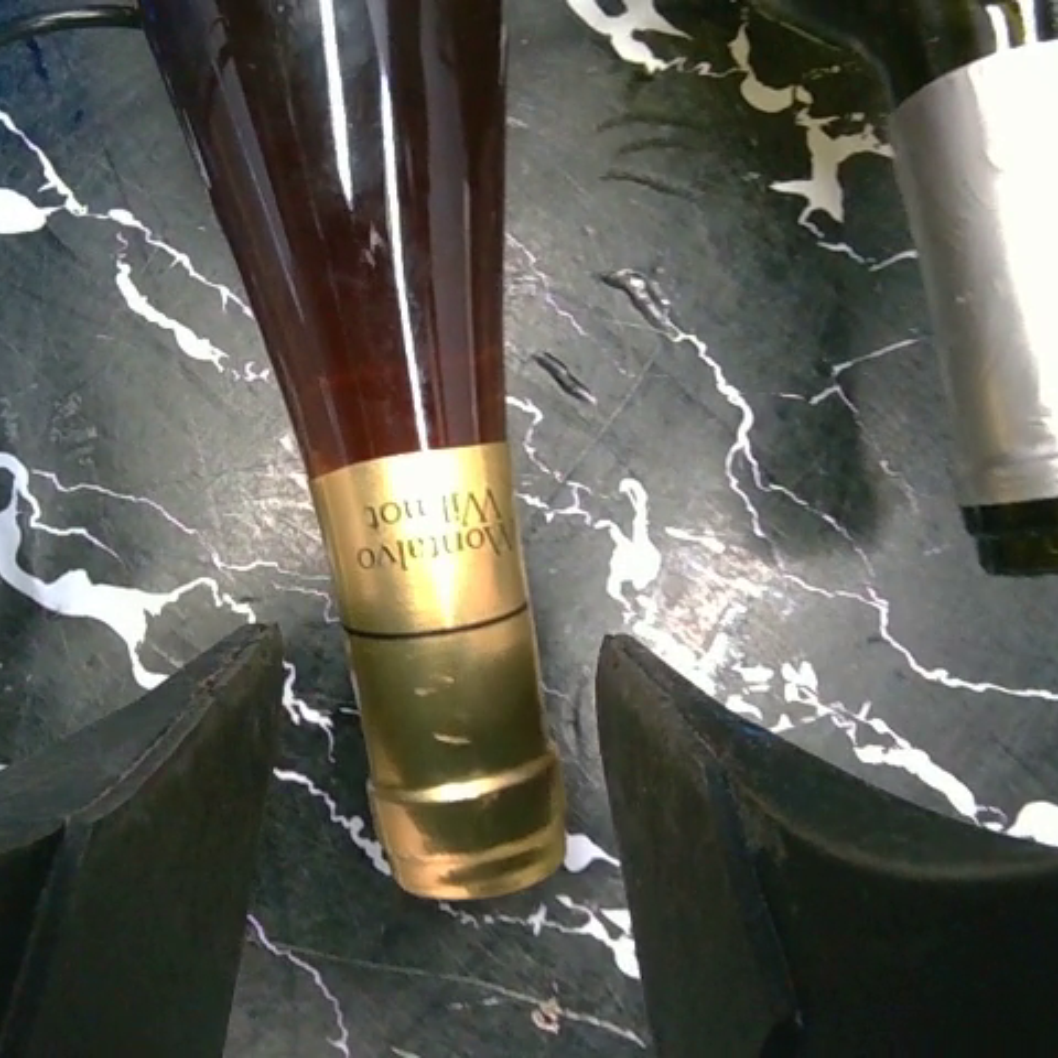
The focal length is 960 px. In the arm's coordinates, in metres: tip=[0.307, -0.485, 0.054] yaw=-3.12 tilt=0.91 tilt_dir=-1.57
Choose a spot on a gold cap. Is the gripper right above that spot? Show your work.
Gold cap: at (448, 750)
Where the gripper would land: (434, 651)
Error right in the picture ≈ 0.002 m
Error up in the picture ≈ -0.012 m
Picture right, in the arm's axes = (cos(yaw), sin(yaw)) = (cos(-3.12), sin(-3.12)) = (-1.000, -0.022)
Picture up, in the arm's axes = (-sin(yaw), cos(yaw)) = (0.022, -1.000)
Move = error right * picture right + error up * picture up = 0.002 * (-1.000, -0.022) + (-0.012) * (0.022, -1.000) = (-0.002, 0.012) m
New position = tip + move = (0.307, -0.485) + (-0.002, 0.012) = (0.305, -0.473) m
Length of the move = sqrt((-0.002)^2 + 0.012^2) = 0.012 m
Lined up (within 0.02 m)? 0.012 < 0.02, so yes
